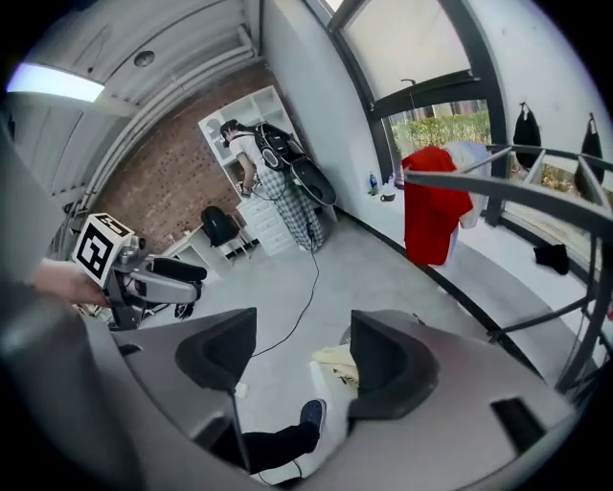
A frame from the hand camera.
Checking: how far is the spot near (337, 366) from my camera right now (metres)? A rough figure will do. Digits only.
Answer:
0.4
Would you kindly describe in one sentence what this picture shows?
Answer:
A wide-angle view past a gripper's dark jaws shows a room with a brick wall, a person with a backpack standing by white shelves, and a red garment hanging on a rack near the windows.
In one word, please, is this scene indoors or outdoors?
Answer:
Indoors
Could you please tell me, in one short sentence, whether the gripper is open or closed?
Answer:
The gripper is open.
